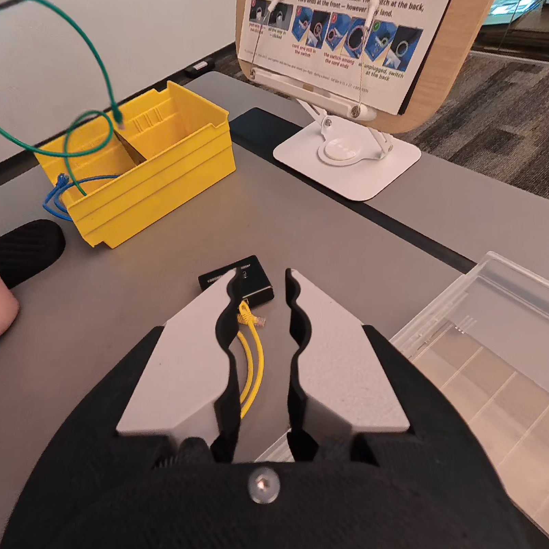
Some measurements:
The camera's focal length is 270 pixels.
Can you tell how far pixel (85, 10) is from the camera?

About 84.8 inches

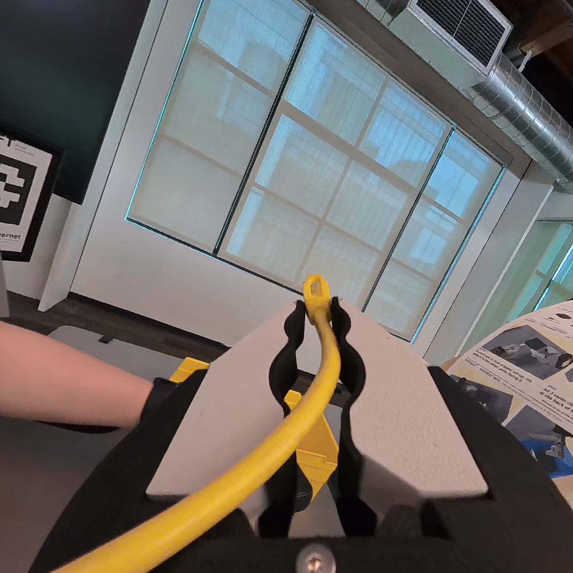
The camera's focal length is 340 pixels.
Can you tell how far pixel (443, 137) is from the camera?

About 129.8 inches

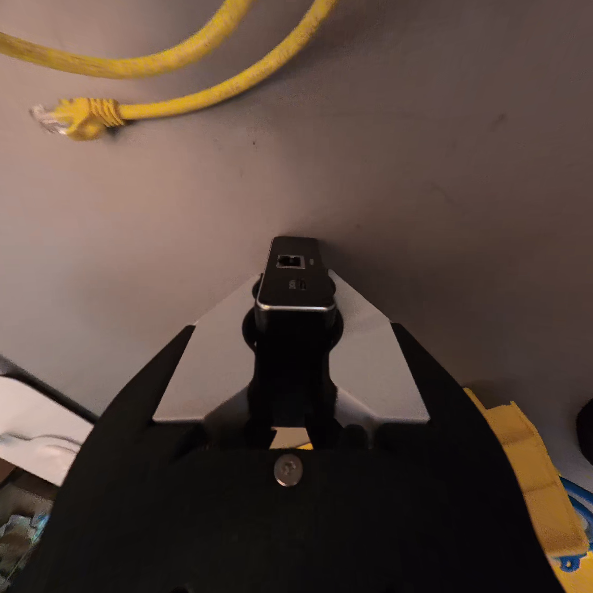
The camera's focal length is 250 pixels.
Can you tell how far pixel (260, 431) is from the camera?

About 3.9 inches

